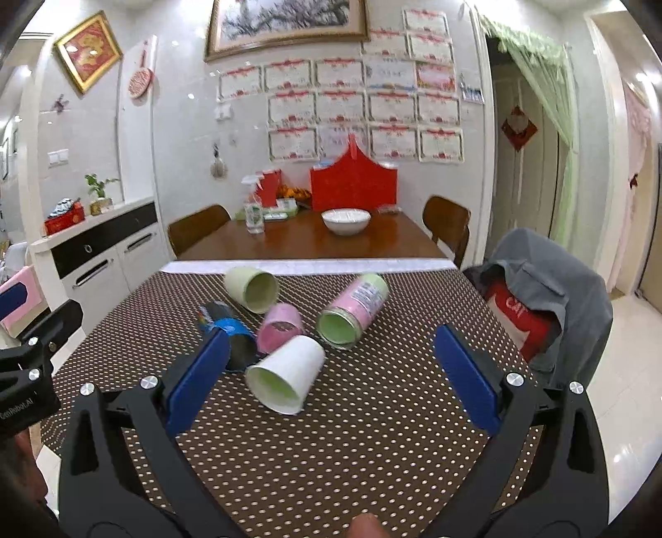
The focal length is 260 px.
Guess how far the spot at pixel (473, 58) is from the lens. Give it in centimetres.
Looks like 100.7 cm.
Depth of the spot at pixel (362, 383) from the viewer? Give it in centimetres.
Around 30.3 cm.
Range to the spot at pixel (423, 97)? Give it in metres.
The spot at pixel (423, 97) sits about 1.150 m away.
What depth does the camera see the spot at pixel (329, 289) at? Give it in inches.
It's 21.0 in away.
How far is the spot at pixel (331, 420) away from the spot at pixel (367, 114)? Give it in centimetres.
roughly 136.1 cm
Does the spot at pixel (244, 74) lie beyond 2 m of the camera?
Nope
